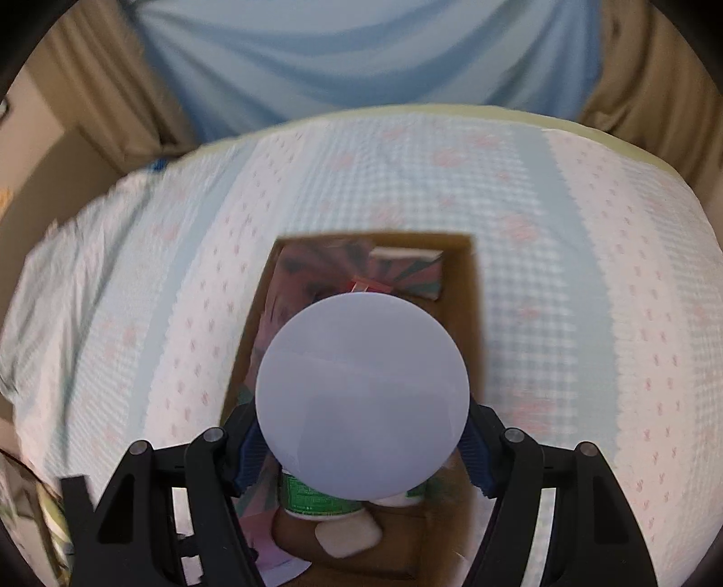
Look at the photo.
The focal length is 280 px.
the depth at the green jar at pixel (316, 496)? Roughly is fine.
About 165 millimetres

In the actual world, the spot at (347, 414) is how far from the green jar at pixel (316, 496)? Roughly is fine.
About 140 millimetres

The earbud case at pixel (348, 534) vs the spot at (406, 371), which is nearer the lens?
The spot at (406, 371)

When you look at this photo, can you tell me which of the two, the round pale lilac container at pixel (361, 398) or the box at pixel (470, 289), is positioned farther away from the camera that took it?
The box

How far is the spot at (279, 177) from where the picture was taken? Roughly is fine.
About 423 millimetres

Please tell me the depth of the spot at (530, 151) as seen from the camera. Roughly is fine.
About 335 millimetres

